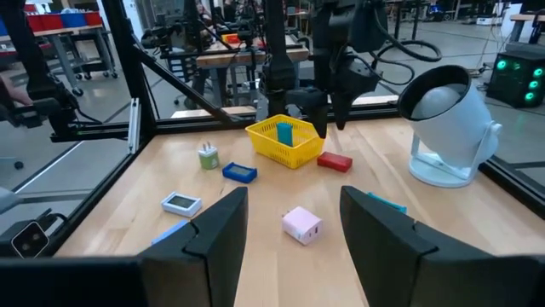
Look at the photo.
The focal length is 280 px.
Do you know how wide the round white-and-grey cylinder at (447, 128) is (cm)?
15.6 centimeters
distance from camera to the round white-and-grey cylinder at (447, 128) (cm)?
41.5 centimeters
